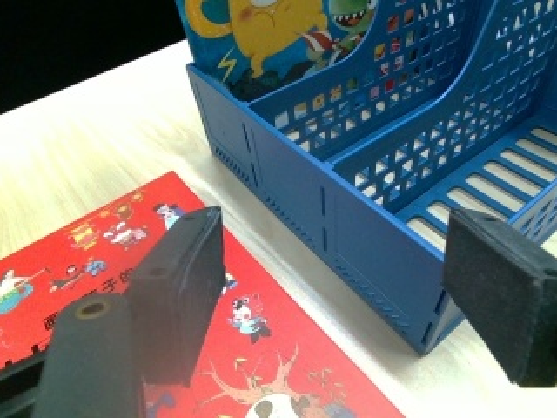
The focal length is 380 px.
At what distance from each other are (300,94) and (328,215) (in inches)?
3.91

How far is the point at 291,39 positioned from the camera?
1.016 feet

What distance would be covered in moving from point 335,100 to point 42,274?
0.240 metres

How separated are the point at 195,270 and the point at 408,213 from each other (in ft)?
0.758

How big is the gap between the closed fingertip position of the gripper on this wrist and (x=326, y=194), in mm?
98

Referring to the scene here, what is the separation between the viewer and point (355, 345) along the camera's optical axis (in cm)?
22.3

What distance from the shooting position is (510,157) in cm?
31.2

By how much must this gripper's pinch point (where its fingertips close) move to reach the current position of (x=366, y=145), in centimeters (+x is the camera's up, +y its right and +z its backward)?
(4.4, 3.4, -9.7)

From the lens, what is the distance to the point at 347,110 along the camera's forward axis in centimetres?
31.4

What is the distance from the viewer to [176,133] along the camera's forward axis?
1.287 ft

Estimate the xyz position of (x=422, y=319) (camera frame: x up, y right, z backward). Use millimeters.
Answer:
(-58, 75, -192)

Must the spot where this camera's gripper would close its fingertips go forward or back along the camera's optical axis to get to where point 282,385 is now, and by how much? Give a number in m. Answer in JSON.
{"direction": "forward", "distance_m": 0.066}

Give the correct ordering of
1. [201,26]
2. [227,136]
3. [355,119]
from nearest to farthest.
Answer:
1. [201,26]
2. [227,136]
3. [355,119]

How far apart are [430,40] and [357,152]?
0.625 feet

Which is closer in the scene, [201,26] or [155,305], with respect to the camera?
[155,305]

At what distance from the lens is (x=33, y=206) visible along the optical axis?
0.342 meters

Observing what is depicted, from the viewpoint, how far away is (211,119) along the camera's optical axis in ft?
1.017

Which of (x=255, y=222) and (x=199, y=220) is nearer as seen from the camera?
(x=199, y=220)

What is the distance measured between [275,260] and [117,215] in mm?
119

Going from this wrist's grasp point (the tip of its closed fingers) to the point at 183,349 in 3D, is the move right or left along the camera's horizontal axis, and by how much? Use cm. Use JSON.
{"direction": "left", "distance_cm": 3.3}

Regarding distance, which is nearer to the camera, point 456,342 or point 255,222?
point 456,342

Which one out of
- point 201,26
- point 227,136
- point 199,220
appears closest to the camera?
point 199,220

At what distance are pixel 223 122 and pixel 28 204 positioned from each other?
197 mm

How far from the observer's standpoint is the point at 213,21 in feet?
0.889

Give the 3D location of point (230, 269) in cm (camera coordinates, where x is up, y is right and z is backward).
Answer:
(-3.6, -2.9, -23.1)

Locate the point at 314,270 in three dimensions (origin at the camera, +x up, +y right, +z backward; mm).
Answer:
(-43, 25, -261)

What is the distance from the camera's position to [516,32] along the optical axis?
23.8cm
